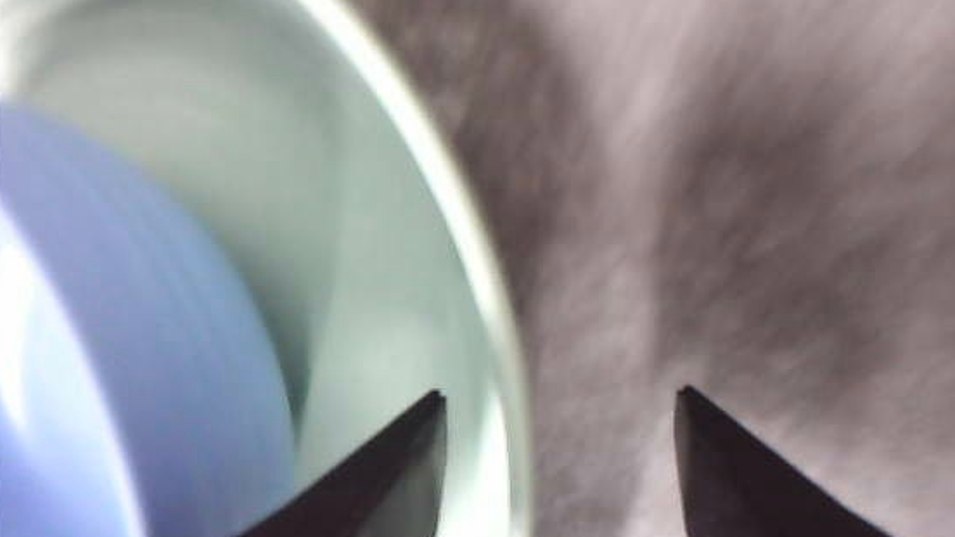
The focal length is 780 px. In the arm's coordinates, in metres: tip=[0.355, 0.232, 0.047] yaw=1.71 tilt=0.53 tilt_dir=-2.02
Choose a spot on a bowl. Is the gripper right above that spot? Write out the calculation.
Bowl: at (141, 413)
Where the gripper would land: (583, 402)
Gap right in the picture ≈ -0.036 m
Gap up in the picture ≈ 0.009 m
Picture right, in the arm's axes = (cos(yaw), sin(yaw)) = (cos(1.71), sin(1.71)) = (-0.139, 0.990)
Picture up, in the arm's axes = (-sin(yaw), cos(yaw)) = (-0.990, -0.139)
Move = gap right × picture right + gap up × picture up = -0.036 × (-0.139, 0.990) + 0.009 × (-0.990, -0.139) = (-0.004, -0.037) m
Goal = tip + move = (0.355, 0.232) + (-0.004, -0.037) = (0.351, 0.195) m
Distance to move = √((-0.004)² + (-0.037)²) = 0.037 m
Lined up (within 0.02 m)? 0.037 ≥ 0.02, so no
